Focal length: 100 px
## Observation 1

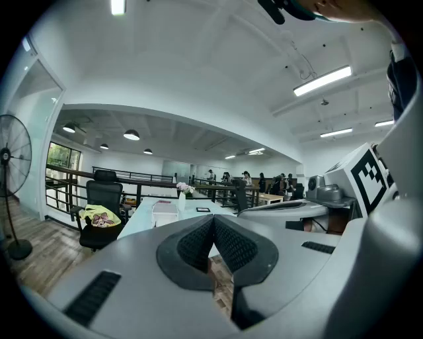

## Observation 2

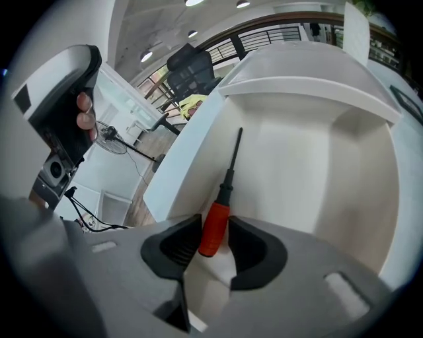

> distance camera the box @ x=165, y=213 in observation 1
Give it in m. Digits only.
0.69
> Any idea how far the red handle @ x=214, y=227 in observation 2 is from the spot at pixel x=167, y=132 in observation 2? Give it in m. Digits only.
2.65
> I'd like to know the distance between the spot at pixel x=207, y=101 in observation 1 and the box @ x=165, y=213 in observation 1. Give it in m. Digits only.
2.23
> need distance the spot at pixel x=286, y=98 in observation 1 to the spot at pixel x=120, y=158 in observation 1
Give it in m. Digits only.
8.41
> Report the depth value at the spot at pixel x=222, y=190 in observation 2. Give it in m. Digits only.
0.11
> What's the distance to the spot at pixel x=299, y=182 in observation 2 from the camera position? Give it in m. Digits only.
0.08
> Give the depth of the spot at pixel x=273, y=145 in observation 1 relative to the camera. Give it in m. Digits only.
2.84
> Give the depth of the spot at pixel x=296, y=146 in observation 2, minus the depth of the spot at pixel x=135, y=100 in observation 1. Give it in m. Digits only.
-1.19
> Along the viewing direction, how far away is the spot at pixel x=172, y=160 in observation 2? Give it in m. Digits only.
0.24
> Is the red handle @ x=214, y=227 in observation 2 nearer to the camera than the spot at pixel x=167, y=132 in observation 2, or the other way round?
red handle @ x=214, y=227 in observation 2
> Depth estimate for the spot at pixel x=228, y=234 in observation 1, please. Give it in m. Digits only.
0.08
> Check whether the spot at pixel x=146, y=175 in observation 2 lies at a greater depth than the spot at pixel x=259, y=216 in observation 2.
Yep
